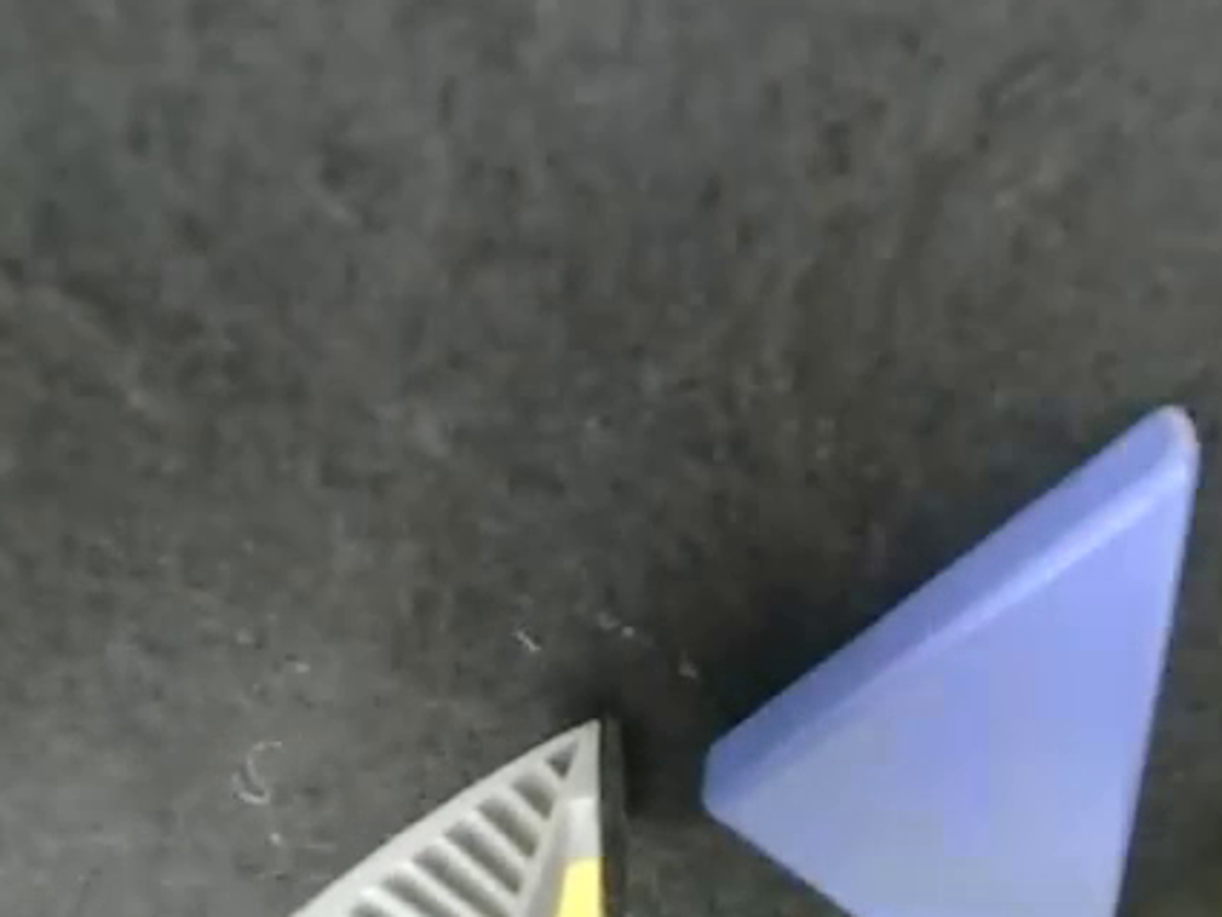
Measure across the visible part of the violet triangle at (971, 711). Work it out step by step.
True span ≈ 2.8 cm
Edge pixels: (797, 678), (1147, 745)
Apparent span = √((1147 − 797)² + (745 − 678)²) = 356 px
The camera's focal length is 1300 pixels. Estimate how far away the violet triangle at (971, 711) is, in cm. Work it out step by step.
Distance = focal length × true span / apparent span = 1300 × 2.8 / 356 = 10.2 cm
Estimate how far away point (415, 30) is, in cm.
7.7
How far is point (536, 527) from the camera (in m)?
0.10
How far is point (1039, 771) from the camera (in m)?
0.11
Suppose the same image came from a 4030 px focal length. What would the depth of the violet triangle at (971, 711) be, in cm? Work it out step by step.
Distance = focal length × true span / apparent span = 4030 × 2.8 / 356 = 31.7 cm
